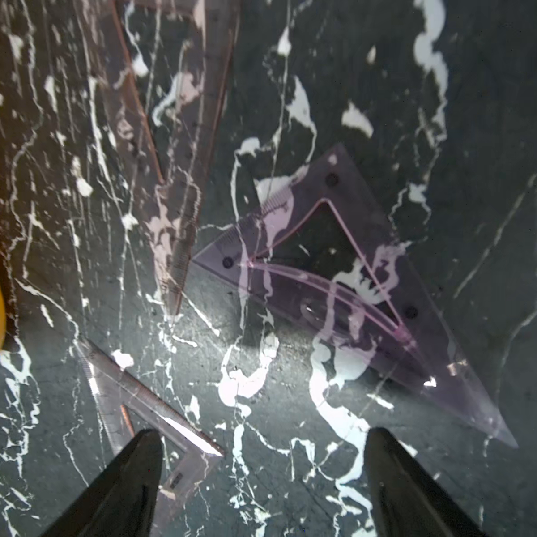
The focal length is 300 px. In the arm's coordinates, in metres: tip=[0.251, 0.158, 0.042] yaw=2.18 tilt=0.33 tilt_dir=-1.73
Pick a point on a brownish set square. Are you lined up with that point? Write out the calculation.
Brownish set square: pixel (172, 154)
Going straight down, the gripper lands at: (284, 385)
Gap right in the picture ~ -0.043 m
Gap up in the picture ~ 0.085 m
Picture right, in the arm's axes = (cos(yaw), sin(yaw)) = (cos(2.18), sin(2.18)) = (-0.572, 0.820)
Picture up, in the arm's axes = (-sin(yaw), cos(yaw)) = (-0.820, -0.572)
Move = gap right * picture right + gap up * picture up = -0.043 * (-0.572, 0.820) + 0.085 * (-0.820, -0.572) = (-0.045, -0.084) m
Goal = tip + move = (0.251, 0.158) + (-0.045, -0.084) = (0.206, 0.074) m
Distance to move = sqrt((-0.045)**2 + (-0.084)**2) = 0.095 m
Lined up (within 0.02 m)? 0.095 >= 0.02, so no
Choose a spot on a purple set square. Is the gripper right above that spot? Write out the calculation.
Purple set square: pixel (334, 296)
Going straight down, the gripper lands at: (284, 385)
Gap right in the picture ~ 0.018 m
Gap up in the picture ~ 0.038 m
Picture right, in the arm's axes = (cos(yaw), sin(yaw)) = (cos(2.18), sin(2.18)) = (-0.572, 0.820)
Picture up, in the arm's axes = (-sin(yaw), cos(yaw)) = (-0.820, -0.572)
Move = gap right * picture right + gap up * picture up = 0.018 * (-0.572, 0.820) + 0.038 * (-0.820, -0.572) = (-0.041, -0.007) m
Goal = tip + move = (0.251, 0.158) + (-0.041, -0.007) = (0.210, 0.151) m
Distance to move = sqrt((-0.041)**2 + (-0.007)**2) = 0.042 m
Lined up (within 0.02 m)? 0.042 >= 0.02, so no
